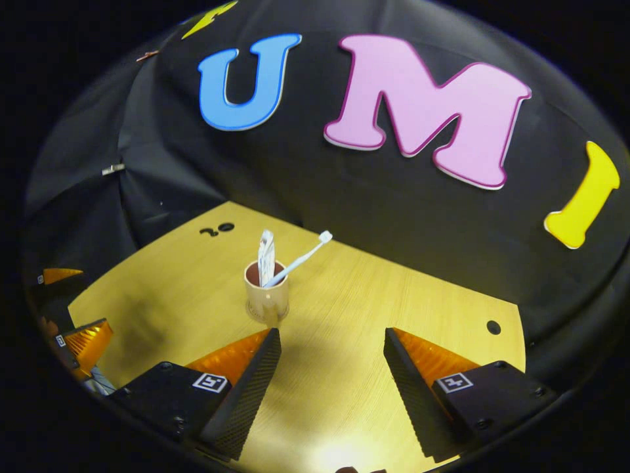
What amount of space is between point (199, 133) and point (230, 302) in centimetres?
53.2

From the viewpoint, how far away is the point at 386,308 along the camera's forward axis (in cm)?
41.1

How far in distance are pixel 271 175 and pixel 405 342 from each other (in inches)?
19.44

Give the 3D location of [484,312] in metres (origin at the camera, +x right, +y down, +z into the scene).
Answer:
(0.451, 0.231, 0.387)

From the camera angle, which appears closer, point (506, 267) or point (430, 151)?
point (430, 151)

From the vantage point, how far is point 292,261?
0.515m

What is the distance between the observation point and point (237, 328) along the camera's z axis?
1.124ft

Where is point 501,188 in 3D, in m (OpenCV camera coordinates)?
(0.348, -0.109, 0.265)

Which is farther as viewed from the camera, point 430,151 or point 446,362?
point 430,151

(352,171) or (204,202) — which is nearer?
(352,171)

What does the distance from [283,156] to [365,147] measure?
191 mm

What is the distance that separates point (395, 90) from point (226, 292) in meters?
0.545

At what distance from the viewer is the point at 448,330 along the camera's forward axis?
1.158 feet

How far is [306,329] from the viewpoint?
35.9 cm

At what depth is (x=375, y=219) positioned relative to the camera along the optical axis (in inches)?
18.14

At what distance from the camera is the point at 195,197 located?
64.9 cm

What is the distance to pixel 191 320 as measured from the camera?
334 millimetres

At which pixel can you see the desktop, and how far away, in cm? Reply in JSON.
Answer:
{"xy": [370, 309], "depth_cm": 40.9}
